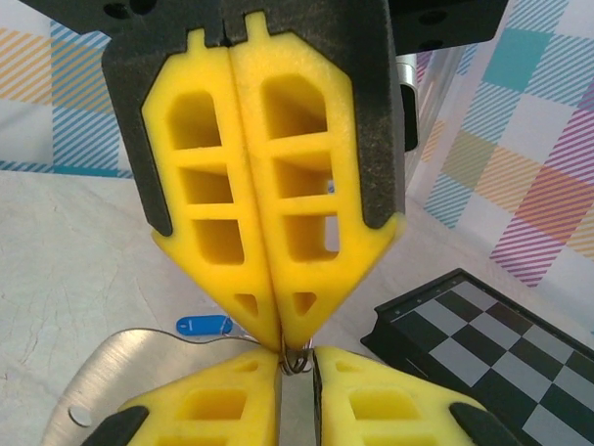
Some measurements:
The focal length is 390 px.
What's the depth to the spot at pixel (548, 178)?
0.574 metres
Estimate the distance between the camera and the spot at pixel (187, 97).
0.067 metres
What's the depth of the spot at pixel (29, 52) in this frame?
0.478 metres
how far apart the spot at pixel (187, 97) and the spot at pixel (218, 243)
0.030 metres
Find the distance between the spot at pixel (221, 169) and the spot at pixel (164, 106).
0.015 metres
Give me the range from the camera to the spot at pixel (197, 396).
0.071 metres
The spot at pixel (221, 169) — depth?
0.073 metres
